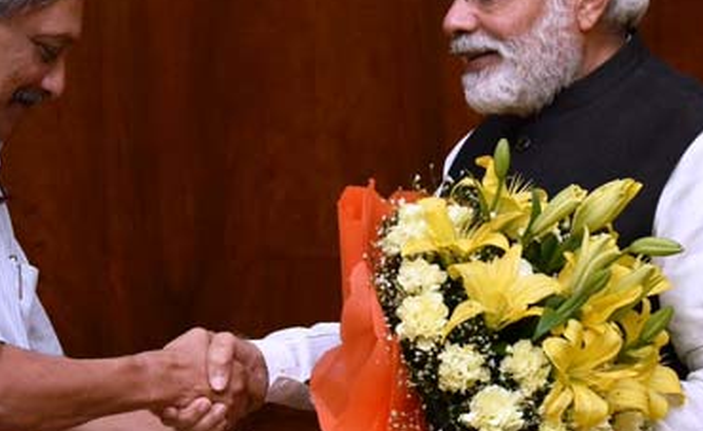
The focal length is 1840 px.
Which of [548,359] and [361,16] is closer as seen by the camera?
[548,359]

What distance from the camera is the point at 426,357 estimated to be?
2670 millimetres

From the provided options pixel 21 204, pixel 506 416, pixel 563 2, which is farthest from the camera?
pixel 21 204

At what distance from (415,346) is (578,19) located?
0.81 metres

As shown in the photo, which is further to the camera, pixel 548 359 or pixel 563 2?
pixel 563 2

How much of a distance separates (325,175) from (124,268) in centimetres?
59

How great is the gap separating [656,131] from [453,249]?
53 cm

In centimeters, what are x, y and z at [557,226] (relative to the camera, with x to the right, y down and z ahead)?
(31, 2, 276)

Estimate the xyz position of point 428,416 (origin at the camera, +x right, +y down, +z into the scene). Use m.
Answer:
(0.11, 0.30, 2.74)

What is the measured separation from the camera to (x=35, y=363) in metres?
2.77

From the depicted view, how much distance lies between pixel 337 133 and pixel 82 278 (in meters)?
0.78

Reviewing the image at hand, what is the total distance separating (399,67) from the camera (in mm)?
4886

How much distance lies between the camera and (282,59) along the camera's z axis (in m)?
4.87

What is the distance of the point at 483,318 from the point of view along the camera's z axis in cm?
266

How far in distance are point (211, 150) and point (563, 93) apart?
180cm

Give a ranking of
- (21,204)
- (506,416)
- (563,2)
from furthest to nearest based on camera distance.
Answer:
(21,204) > (563,2) > (506,416)

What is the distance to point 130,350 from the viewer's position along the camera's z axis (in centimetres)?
474

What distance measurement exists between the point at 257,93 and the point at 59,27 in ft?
6.14

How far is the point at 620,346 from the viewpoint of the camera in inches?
106

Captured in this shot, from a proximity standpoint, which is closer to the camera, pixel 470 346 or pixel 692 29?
pixel 470 346

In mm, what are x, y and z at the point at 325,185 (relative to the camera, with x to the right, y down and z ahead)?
(-68, -81, 4881)

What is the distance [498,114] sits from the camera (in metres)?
3.37

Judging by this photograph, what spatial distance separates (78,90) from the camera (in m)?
4.59
